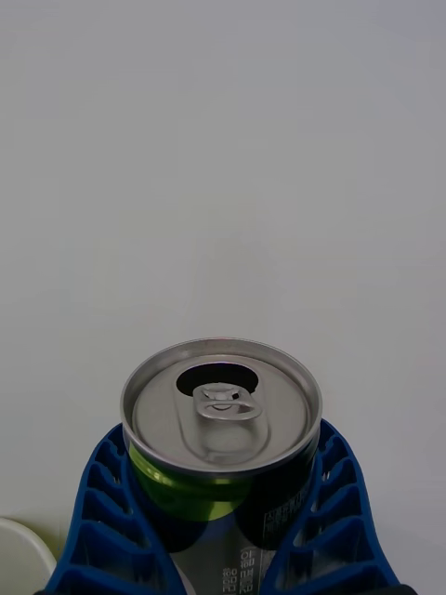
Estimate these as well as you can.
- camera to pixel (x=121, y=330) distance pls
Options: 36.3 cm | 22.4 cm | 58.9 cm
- 22.4 cm
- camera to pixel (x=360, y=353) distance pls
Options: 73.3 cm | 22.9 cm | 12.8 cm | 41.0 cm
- 22.9 cm
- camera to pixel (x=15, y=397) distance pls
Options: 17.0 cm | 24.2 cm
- 24.2 cm
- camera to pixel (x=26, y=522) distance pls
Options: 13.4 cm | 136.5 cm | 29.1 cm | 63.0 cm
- 29.1 cm
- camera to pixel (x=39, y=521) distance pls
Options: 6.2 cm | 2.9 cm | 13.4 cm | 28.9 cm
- 28.9 cm
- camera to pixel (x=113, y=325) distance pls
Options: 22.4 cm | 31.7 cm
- 22.4 cm
